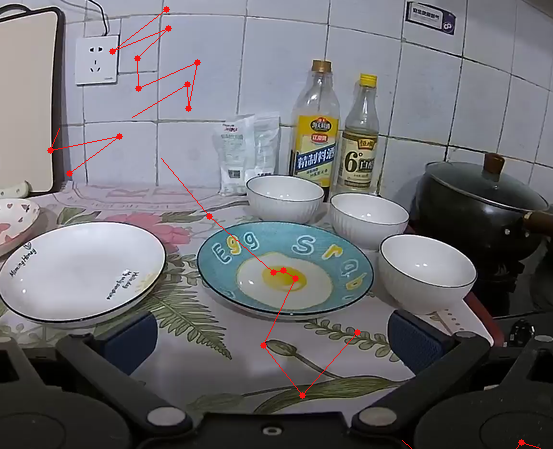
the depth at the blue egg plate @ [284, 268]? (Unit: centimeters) 43.7 cm
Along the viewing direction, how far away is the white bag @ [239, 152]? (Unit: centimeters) 63.1 cm
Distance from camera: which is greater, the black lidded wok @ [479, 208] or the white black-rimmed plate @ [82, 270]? the black lidded wok
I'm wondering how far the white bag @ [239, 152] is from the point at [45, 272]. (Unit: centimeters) 38.8 cm
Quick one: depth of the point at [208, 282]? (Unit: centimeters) 35.7 cm
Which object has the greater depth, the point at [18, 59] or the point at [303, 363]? the point at [18, 59]
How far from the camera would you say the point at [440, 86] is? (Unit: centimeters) 65.8 cm
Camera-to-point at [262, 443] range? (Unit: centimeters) 5.1 cm
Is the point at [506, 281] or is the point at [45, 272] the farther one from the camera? the point at [506, 281]
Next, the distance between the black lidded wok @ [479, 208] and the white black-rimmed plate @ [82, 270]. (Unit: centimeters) 55.6 cm
